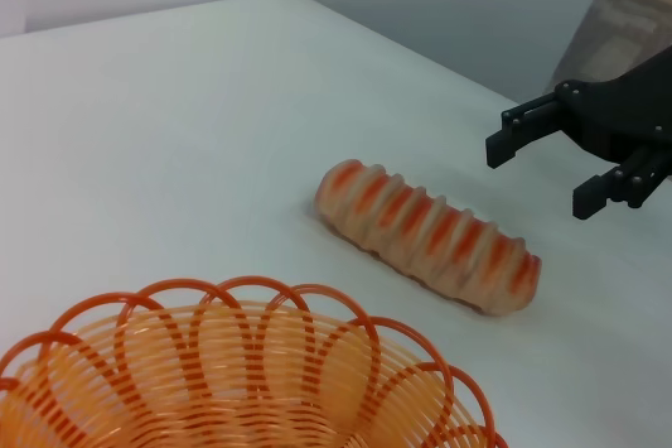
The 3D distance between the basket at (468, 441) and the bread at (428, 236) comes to fifteen centimetres.
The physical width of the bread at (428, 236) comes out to five centimetres.
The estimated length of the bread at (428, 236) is fourteen centimetres.
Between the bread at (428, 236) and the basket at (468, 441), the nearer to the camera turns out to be the basket.
